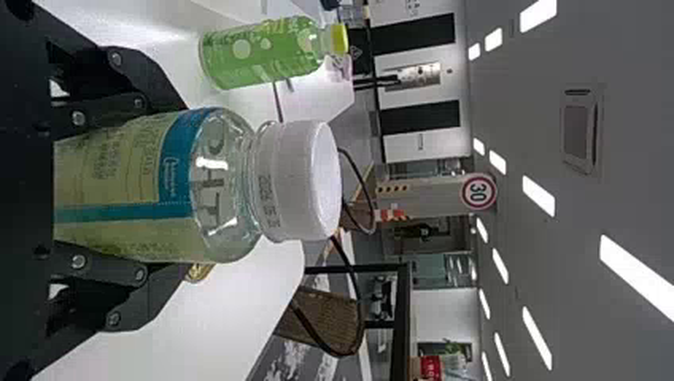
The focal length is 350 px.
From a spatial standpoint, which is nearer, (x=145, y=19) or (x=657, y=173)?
(x=145, y=19)

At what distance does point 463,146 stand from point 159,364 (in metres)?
9.044

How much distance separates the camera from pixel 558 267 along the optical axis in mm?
4299

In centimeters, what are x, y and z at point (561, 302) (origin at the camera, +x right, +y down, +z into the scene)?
(277.6, 143.2, 431.4)

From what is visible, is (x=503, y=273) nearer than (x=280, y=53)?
No

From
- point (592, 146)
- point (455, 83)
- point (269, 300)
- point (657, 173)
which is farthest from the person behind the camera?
point (455, 83)

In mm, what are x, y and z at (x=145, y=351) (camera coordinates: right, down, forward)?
(-149, 124, 260)

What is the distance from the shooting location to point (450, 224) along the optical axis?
30.705 feet

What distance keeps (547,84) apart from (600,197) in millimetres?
1544

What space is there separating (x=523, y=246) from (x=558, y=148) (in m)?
2.188

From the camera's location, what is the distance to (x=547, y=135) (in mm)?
4170

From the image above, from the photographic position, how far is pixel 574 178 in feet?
11.960

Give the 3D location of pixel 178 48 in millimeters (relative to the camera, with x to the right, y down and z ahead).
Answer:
(-156, -135, 329)

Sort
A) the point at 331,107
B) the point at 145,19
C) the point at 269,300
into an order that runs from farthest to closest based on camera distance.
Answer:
1. the point at 331,107
2. the point at 269,300
3. the point at 145,19

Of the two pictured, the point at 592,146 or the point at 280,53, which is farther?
the point at 592,146

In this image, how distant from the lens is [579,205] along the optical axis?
360.5cm

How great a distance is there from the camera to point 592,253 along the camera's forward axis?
11.302ft

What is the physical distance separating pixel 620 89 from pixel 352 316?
9.401ft

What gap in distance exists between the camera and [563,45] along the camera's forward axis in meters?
3.566

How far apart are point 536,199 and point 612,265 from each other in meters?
1.788

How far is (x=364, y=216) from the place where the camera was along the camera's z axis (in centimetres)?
214.8

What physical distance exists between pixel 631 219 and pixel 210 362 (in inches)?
136.52

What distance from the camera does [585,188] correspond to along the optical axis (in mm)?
3423
